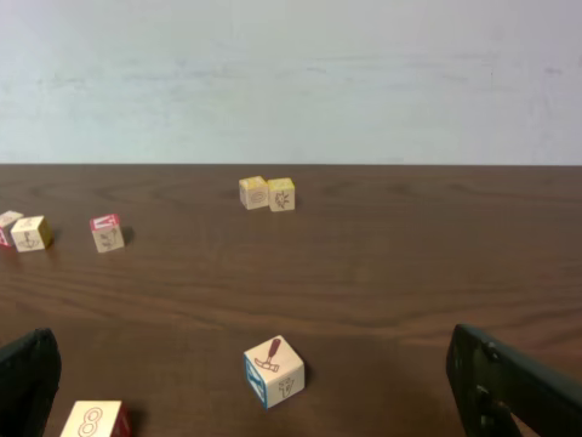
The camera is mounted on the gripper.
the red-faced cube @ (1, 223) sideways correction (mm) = 277 to the left
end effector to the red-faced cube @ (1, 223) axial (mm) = 324
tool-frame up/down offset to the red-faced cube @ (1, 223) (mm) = 119 down
